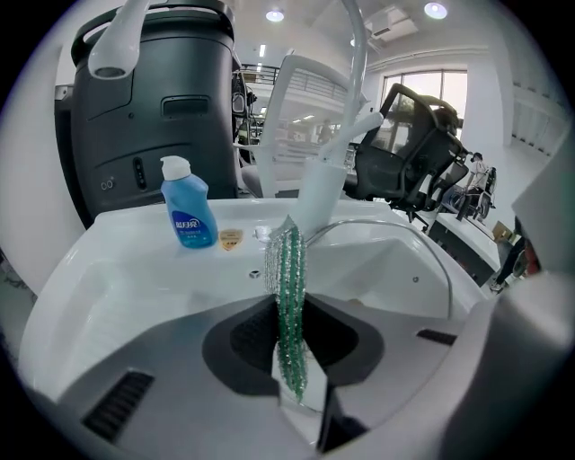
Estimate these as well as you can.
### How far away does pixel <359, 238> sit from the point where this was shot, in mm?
225 mm

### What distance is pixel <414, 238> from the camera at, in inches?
9.0 in

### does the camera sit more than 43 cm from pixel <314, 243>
No

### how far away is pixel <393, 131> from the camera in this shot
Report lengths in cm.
50.6 cm

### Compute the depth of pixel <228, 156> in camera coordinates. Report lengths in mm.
398 mm

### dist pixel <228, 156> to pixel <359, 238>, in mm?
449 mm

